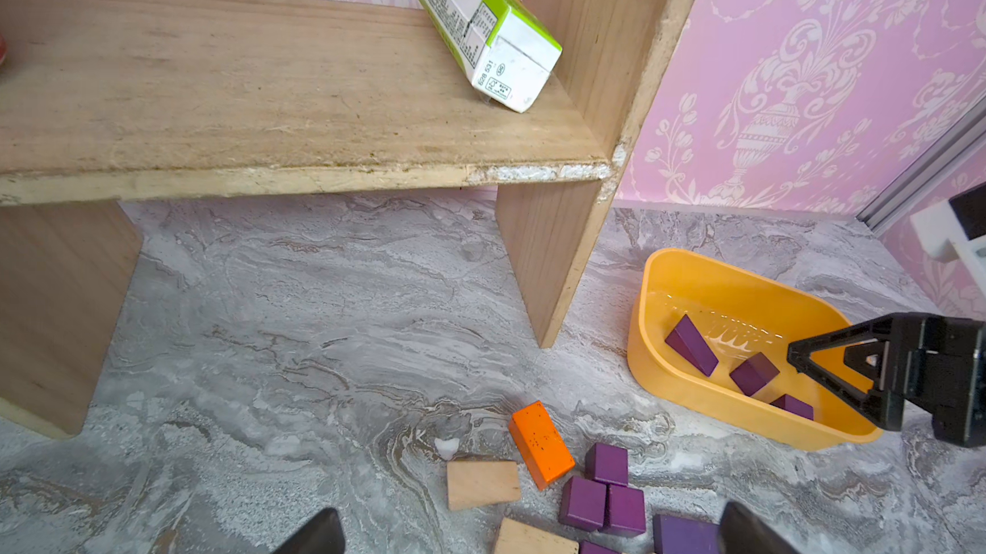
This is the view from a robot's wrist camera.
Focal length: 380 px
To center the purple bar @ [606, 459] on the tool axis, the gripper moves 2 inches to the right and 7 inches down.
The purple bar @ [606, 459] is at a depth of 13 inches.
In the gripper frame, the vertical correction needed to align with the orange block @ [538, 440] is 6 inches down.
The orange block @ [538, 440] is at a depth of 13 inches.
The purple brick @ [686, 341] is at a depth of 17 inches.
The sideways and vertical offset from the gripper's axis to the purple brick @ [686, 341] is 7 inches to the right and 5 inches down.
